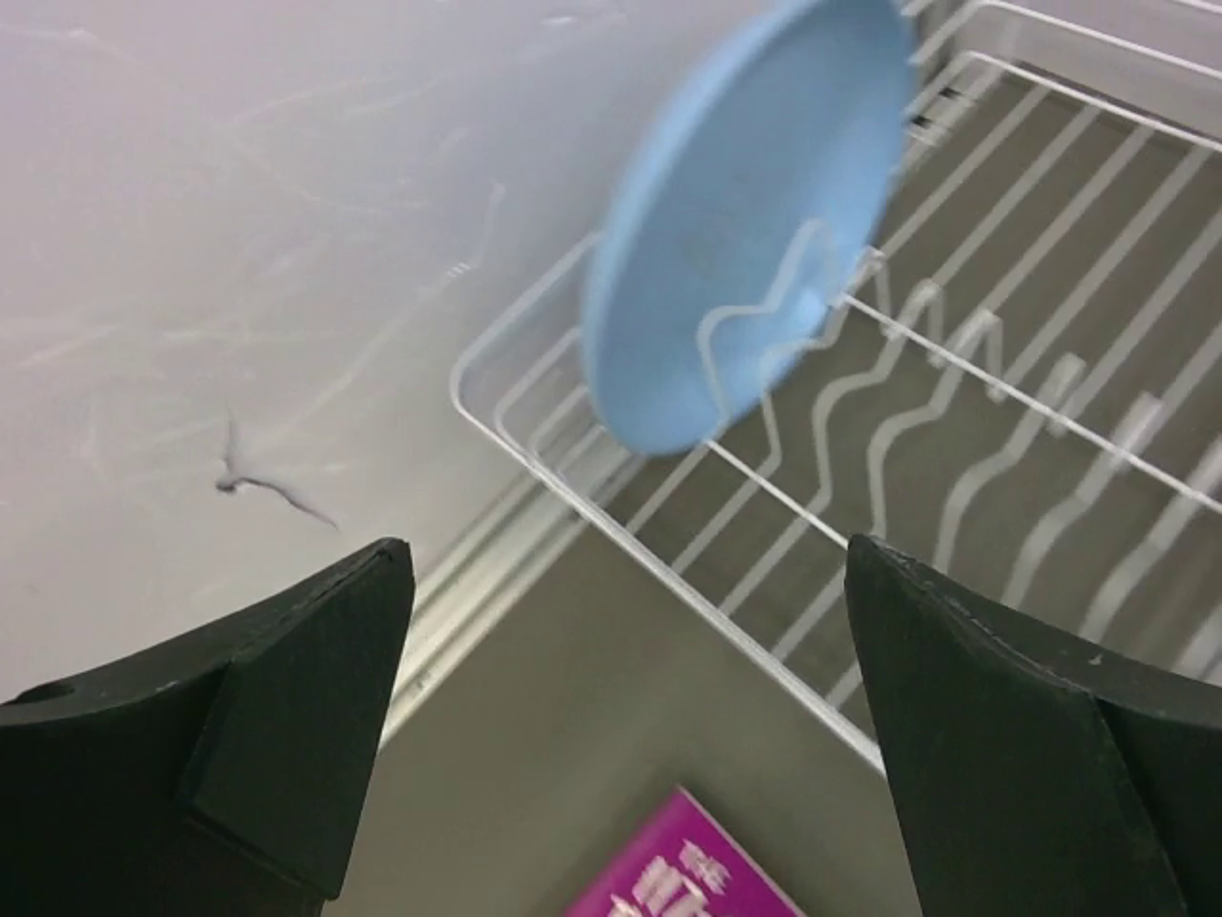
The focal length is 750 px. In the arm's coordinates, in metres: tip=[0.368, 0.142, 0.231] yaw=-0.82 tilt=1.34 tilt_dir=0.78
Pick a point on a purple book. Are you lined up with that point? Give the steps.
Purple book: pixel (680, 868)
Where the gripper would land if lowered straight down: (687, 710)
Gap right in the image ≈ -0.004 m
Gap up in the image ≈ -0.062 m
Image right, in the arm's axes = (cos(yaw), sin(yaw)) = (cos(-0.82), sin(-0.82)) = (0.682, -0.731)
Image up, in the arm's axes = (-sin(yaw), cos(yaw)) = (0.731, 0.682)
Move = gap right × image right + gap up × image up = -0.004 × (0.682, -0.731) + (-0.062) × (0.731, 0.682) = (-0.048, -0.039) m
New position = tip + move = (0.368, 0.142) + (-0.048, -0.039) = (0.320, 0.103) m
Distance to move = √((-0.048)² + (-0.039)²) = 0.062 m
Lined up (within 0.02 m)? 0.062 ≥ 0.02, so no
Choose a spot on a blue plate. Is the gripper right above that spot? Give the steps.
Blue plate: pixel (783, 134)
Where the gripper would land if lowered straight down: (687, 710)
Gap right in the image ≈ 0.056 m
Gap up in the image ≈ 0.205 m
Image right, in the arm's axes = (cos(yaw), sin(yaw)) = (cos(-0.82), sin(-0.82)) = (0.682, -0.731)
Image up, in the arm's axes = (-sin(yaw), cos(yaw)) = (0.731, 0.682)
Move = gap right × image right + gap up × image up = 0.056 × (0.682, -0.731) + 0.205 × (0.731, 0.682) = (0.188, 0.099) m
New position = tip + move = (0.368, 0.142) + (0.188, 0.099) = (0.556, 0.241) m
Distance to move = √(0.188² + 0.099²) = 0.212 m
Lined up (within 0.02 m)? 0.212 ≥ 0.02, so no
